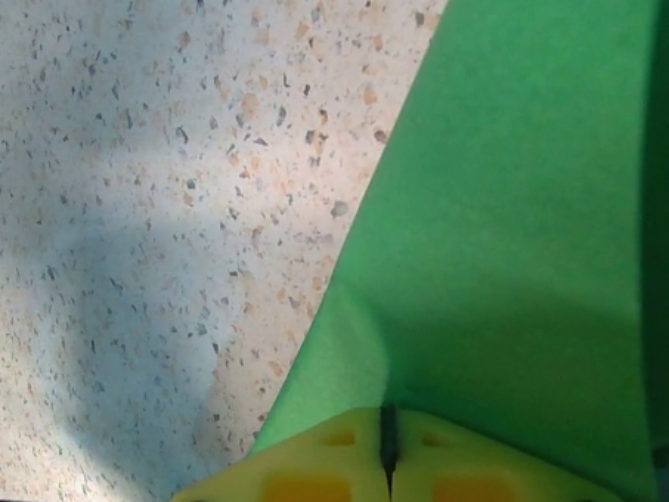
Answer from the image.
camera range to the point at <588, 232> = 6 centimetres
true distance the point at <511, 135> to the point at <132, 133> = 10 centimetres
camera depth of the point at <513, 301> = 7 centimetres
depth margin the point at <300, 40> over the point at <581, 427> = 3 centimetres
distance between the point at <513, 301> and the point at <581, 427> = 2 centimetres
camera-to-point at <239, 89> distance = 11 centimetres
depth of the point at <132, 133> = 14 centimetres
